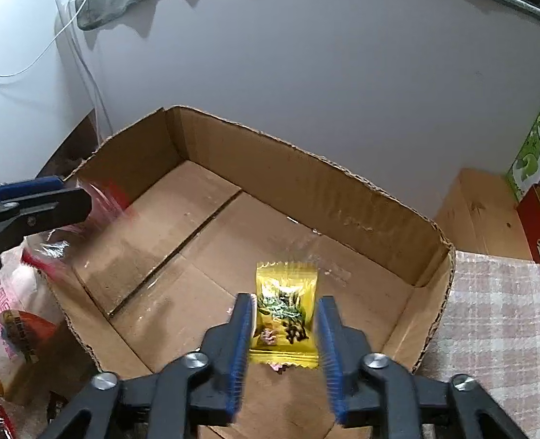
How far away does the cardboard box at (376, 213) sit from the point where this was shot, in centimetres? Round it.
Estimated at 18 centimetres.
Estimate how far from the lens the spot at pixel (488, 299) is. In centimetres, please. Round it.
Depth: 18 centimetres.
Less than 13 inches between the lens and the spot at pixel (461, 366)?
yes
